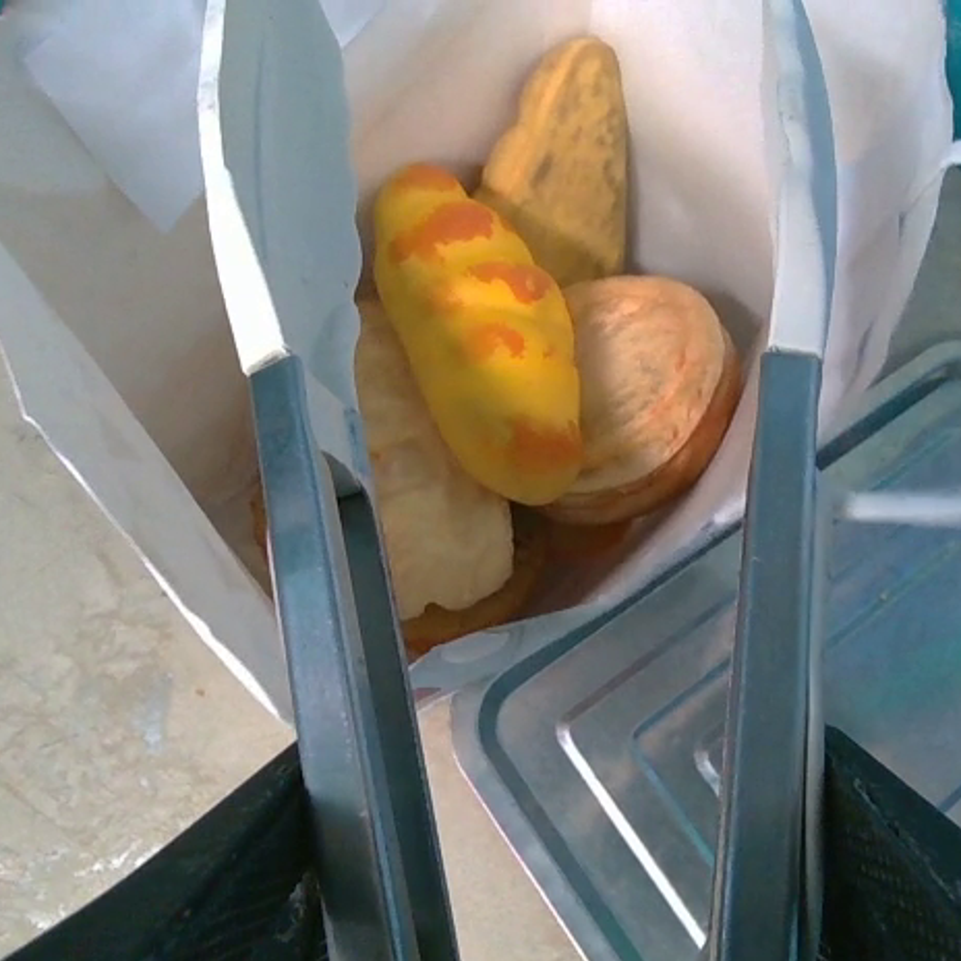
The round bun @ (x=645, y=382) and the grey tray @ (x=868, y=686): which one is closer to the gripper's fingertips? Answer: The round bun
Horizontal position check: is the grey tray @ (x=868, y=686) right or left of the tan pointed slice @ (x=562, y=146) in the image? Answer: Right
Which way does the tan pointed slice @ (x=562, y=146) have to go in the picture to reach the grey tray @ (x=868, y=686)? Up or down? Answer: Down
